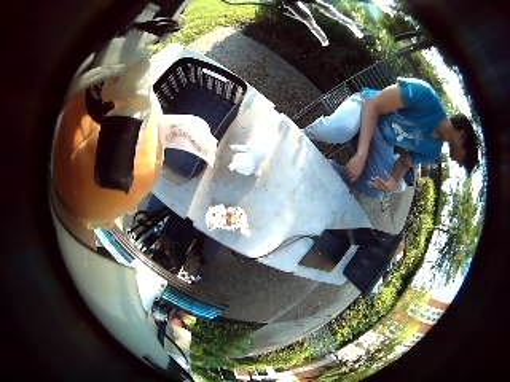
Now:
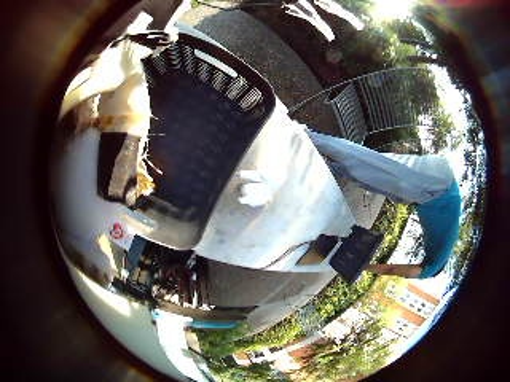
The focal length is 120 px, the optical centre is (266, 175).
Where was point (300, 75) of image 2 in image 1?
[300, 87]
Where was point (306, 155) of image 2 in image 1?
[295, 140]
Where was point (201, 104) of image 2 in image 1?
[208, 102]
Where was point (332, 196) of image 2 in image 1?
[333, 187]
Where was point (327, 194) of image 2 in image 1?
[327, 183]
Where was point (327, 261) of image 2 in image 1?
[341, 270]
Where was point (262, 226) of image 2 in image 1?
[254, 204]
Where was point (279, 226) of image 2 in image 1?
[273, 208]
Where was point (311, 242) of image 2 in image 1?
[315, 237]
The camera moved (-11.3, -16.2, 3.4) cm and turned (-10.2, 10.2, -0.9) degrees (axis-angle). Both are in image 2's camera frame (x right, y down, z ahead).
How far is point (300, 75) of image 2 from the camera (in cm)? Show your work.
Match in image 1: (300, 87)
Lens distortion: too large to triangulate
Depth by eye ≈ 87.1 cm
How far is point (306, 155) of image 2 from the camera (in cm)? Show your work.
Match in image 1: (295, 140)
Lens distortion: small
With the camera's turn undone = (295, 140) rotated by (10.2, -10.2, 0.9) degrees = (275, 117)
Disparity in y = 117 - 155 = -38 px
Pixels from centre = 117 - 175 = -58 px
Depth = (focal length · move down - pixels from centre · move ahead) / disparity = (120 · (-16.2) - (-58) · 3.4) / (-38) = (-1944 - (-197.2)) / (-38) = -1746.8 / (-38) = 46.0 cm
